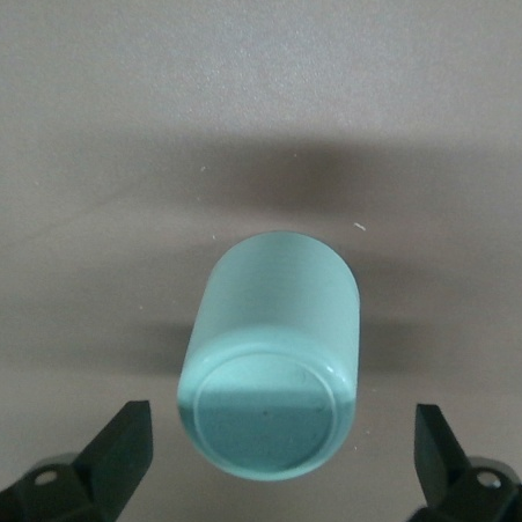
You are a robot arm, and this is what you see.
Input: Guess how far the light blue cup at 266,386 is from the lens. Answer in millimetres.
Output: 133 millimetres
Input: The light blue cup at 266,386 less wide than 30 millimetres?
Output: no
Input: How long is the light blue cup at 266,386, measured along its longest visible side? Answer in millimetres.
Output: 99 millimetres
